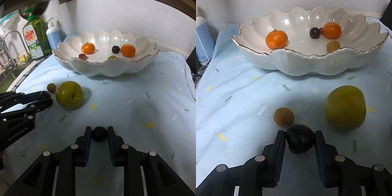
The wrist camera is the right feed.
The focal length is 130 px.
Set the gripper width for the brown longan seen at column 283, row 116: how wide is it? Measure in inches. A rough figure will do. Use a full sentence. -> Measured across, the brown longan seen at column 283, row 116 comes to 1 inch.
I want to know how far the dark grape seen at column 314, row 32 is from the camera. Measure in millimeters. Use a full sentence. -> Looking through the camera, the dark grape seen at column 314, row 32 is about 266 millimeters away.
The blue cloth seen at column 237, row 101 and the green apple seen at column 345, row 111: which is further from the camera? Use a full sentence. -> Comparing how far the blue cloth seen at column 237, row 101 and the green apple seen at column 345, row 111 are from the camera, the farther is the blue cloth.
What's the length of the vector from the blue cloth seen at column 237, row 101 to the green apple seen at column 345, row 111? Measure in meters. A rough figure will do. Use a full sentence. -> The green apple seen at column 345, row 111 lies at a distance from the blue cloth seen at column 237, row 101 of about 0.14 meters.
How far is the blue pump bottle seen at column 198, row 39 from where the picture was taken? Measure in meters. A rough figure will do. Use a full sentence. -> The camera sees the blue pump bottle seen at column 198, row 39 at a depth of 0.21 meters.
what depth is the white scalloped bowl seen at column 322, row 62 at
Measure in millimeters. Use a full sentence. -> The z-distance from the camera to the white scalloped bowl seen at column 322, row 62 is 137 millimeters.
